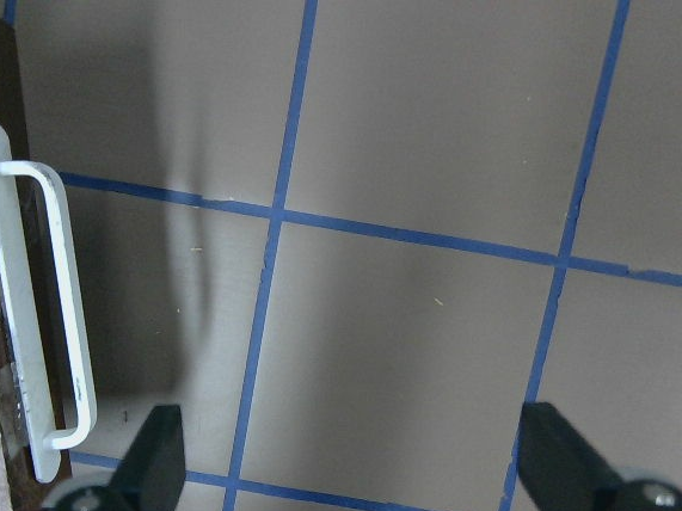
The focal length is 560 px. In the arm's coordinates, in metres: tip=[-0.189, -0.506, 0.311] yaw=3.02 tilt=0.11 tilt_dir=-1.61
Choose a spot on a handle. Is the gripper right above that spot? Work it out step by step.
Handle: at (45, 441)
Where the gripper would land: (335, 294)
Error right in the picture ≈ -0.169 m
Error up in the picture ≈ -0.065 m
Picture right, in the arm's axes = (cos(yaw), sin(yaw)) = (cos(3.02), sin(3.02)) = (-0.993, 0.121)
Picture up, in the arm's axes = (-sin(yaw), cos(yaw)) = (-0.121, -0.993)
Move = error right · picture right + error up · picture up = -0.169 · (-0.993, 0.121) + (-0.065) · (-0.121, -0.993) = (0.176, 0.044) m
Goal = tip + move = (-0.189, -0.506) + (0.176, 0.044) = (-0.013, -0.462) m
Length of the move = √(0.176² + 0.044²) = 0.181 m
Lined up (within 0.02 m)? 0.181 ≥ 0.02, so no
